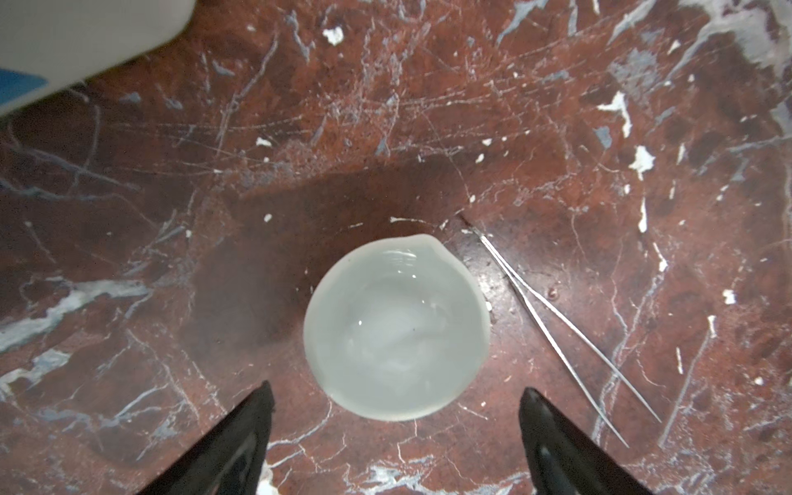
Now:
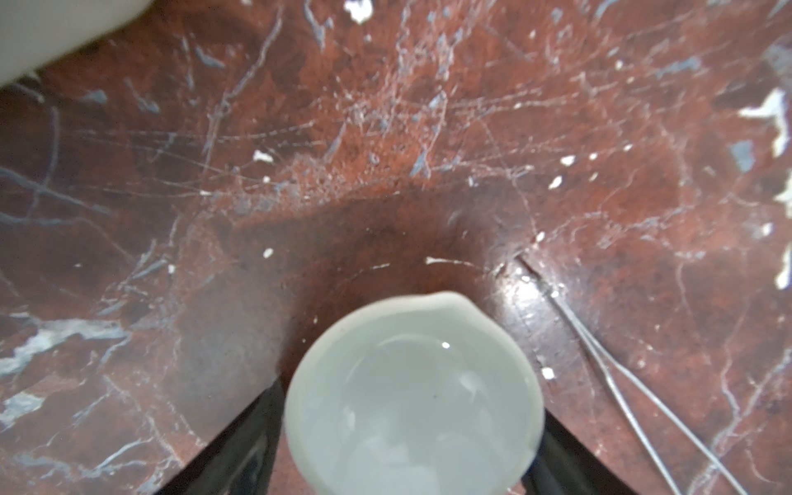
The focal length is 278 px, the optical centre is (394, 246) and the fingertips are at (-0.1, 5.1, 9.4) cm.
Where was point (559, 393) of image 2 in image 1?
[496, 322]
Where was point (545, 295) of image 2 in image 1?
[479, 244]
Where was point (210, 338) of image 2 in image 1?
[220, 290]
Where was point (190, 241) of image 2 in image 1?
[205, 210]
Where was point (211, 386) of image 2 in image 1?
[220, 333]
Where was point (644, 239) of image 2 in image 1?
[546, 199]
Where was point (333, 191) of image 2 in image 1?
[317, 167]
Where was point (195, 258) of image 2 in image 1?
[208, 224]
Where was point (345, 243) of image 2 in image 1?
[328, 208]
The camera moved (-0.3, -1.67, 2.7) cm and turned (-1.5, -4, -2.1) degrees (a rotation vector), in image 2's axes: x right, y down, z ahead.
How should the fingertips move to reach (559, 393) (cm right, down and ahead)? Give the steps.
In image 1: (496, 322)
Lens distortion: small
Corrected for the turn = (496, 322) rotated by (1.5, 4, 2.1) degrees = (515, 320)
Shift in y = 320 - 393 = -73 px
Pixels from centre = 320 - 246 = 74 px
Depth = (focal length * move down - pixels from centre * move ahead) / shift = (278 * (-1.67) - 74 * 2.7) / (-73) = (-464.26 - 199.8) / (-73) = -664.06 / (-73) = 9.1 cm
Right of the camera ≈ 5.4 cm
Down from the camera ≈ 4.5 cm
Offset = (right, down, depth) - fingertips = (5.4, 4.5, 9.1) - (-0.1, 5.1, 9.4) = (5.5, -0.6, -0.3) cm
Between the fingers? no
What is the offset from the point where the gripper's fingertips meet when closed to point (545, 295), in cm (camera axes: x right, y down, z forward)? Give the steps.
In image 1: (479, 244)
Lens distortion: small
Corrected for the turn = (479, 244) rotated by (1.5, 4, 2.1) degrees = (501, 240)
Shift in y = 240 - 295 = -55 px
Pixels from centre = 240 - 246 = -6 px
Depth = (focal length * move down - pixels from centre * move ahead) / shift = (278 * (-1.67) - (-6) * 2.7) / (-55) = (-464.26 - (-16.2)) / (-55) = -448.06 / (-55) = 8.1 cm
Right of the camera = (x - centre x) * depth / focal length = (545 - 394) * 8.1 / 278 = 4.4 cm
Down from the camera = (y - centre y) * depth / focal length = (295 - 246) * 8.1 / 278 = 1.4 cm
Offset = (right, down, depth) - fingertips = (4.4, 1.4, 8.1) - (-0.1, 5.1, 9.4) = (4.5, -3.7, -1.3) cm
Between the fingers? no
